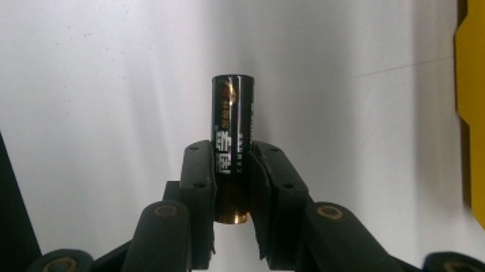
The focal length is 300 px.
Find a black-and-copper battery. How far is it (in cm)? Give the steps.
Position in the image: (232, 87)
Edges: (232, 75), (232, 222)
Size in pixels = 222 - 75 = 147 px
Physical size ≈ 4.9 cm
Distance from the camera = focal length × physical size / size in pixels = 300 × 4.9 / 147 = 10.0 cm
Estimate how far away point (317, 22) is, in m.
0.17
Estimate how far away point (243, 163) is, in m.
0.10
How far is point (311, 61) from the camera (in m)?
0.17
